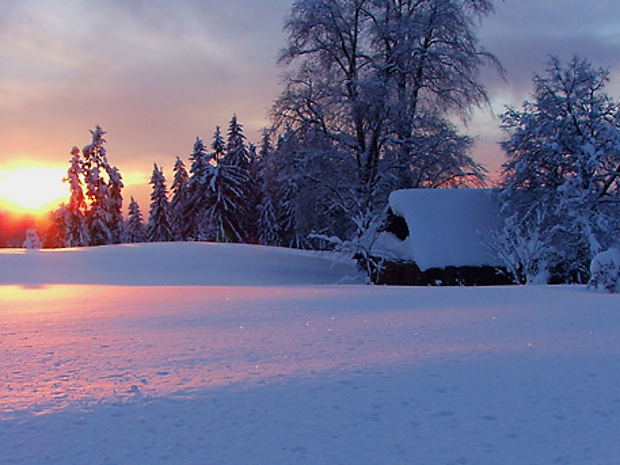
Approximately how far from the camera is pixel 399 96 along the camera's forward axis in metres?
25.3

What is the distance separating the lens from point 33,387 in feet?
17.0

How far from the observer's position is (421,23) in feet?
83.5

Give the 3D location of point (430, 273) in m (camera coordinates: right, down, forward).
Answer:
(4.24, 1.44, 21.19)

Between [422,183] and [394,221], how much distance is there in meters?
2.56

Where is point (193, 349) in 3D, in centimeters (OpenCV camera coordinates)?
(-129, 129, 663)

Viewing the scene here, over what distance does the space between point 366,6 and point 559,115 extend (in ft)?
33.7

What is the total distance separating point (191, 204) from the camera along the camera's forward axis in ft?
160

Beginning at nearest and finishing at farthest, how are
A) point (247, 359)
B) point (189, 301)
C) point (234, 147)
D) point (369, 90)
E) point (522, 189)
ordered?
point (247, 359) → point (189, 301) → point (522, 189) → point (369, 90) → point (234, 147)

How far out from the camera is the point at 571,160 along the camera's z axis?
1994 cm

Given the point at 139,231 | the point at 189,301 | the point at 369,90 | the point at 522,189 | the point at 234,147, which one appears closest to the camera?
the point at 189,301

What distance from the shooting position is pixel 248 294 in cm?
1258

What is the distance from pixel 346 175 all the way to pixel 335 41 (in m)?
5.90

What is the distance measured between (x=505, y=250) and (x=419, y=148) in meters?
7.25

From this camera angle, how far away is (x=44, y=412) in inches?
177

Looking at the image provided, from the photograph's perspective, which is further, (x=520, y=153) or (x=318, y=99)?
(x=318, y=99)

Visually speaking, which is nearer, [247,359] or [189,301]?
[247,359]

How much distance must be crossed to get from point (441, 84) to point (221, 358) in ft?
74.9

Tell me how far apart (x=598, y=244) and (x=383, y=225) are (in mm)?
8199

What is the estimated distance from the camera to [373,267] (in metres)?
24.4

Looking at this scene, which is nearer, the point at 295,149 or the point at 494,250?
the point at 494,250

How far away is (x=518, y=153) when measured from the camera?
20968mm

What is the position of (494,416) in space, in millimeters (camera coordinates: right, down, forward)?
(1361, 1360, 4399)
